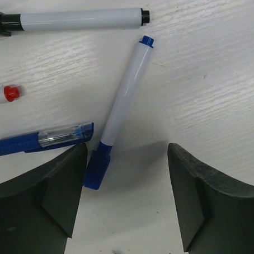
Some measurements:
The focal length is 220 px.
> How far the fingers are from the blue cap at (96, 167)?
2.5 cm
